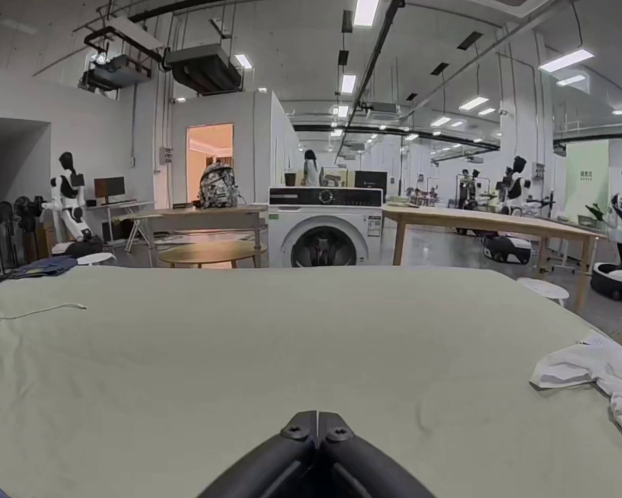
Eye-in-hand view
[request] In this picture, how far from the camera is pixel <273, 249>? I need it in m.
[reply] 1.54m.
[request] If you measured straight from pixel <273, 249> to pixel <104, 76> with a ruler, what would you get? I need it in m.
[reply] 5.82m.
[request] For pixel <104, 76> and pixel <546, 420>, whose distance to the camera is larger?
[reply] Pixel <104, 76>.
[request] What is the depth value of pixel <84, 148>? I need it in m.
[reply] 4.30m.
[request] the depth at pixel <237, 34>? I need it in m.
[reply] 6.28m.
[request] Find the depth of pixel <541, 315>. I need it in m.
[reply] 0.59m.
